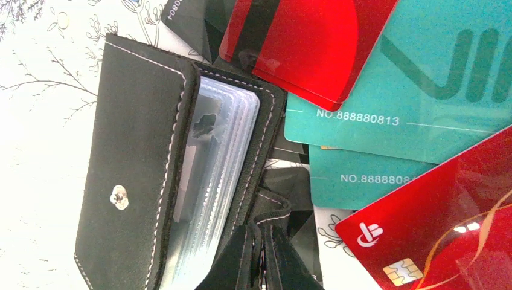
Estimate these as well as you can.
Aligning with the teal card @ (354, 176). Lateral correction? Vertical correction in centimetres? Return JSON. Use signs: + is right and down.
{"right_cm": 3.3, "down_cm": -2.1}
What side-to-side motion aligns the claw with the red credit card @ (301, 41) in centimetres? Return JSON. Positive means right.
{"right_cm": 1.3}
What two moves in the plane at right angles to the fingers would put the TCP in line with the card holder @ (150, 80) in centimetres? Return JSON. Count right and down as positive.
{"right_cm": -3.3, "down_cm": -5.7}
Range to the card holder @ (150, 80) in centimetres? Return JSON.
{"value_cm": 7.5}
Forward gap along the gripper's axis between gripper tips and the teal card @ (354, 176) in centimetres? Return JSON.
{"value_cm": 1.0}
